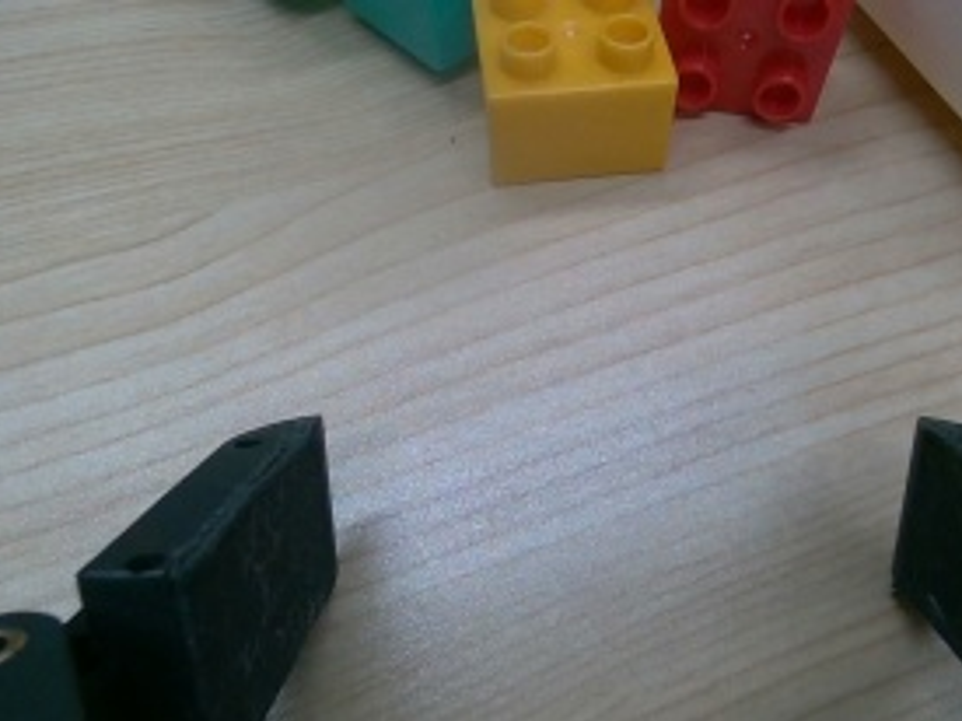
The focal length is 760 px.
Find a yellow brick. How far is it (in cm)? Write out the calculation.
Location: (575, 57)
Edges: (488, 92), (673, 75)
Apparent span = √((673 − 488)² + (92 − 75)²) = 186 px
Actual span ≈ 3.0 cm
Distance from the camera = focal length × actual span ÷ apparent span = 760 × 3.0 ÷ 186 = 12.3 cm
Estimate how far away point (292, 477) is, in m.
0.077
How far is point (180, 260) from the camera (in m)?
0.129
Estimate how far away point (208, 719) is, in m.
0.061
